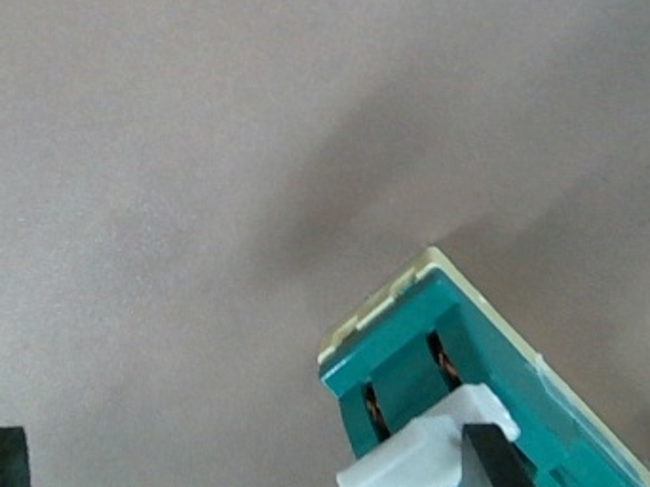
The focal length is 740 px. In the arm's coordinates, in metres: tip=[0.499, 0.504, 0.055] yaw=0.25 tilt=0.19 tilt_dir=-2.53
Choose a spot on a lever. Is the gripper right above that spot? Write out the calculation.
Lever: at (401, 467)
Spot straight below the gripper: (290, 333)
Offset right in the picture ≈ 0.035 m
Offset up in the picture ≈ -0.005 m
Picture right, in the arm's axes = (cos(yaw), sin(yaw)) = (cos(0.25), sin(0.25)) = (0.969, 0.247)
Picture up, in the arm's axes = (-sin(yaw), cos(yaw)) = (-0.247, 0.969)
Move = offset right * picture right + offset up * picture up = 0.035 * (0.969, 0.247) + (-0.005) * (-0.247, 0.969) = (0.035, 0.004) m
Goal = tip + move = (0.499, 0.504) + (0.035, 0.004) = (0.534, 0.508) m
Length of the move = sqrt(0.035^2 + 0.004^2) = 0.035 m
Lined up (within 0.02 m)? 0.035 >= 0.02, so no
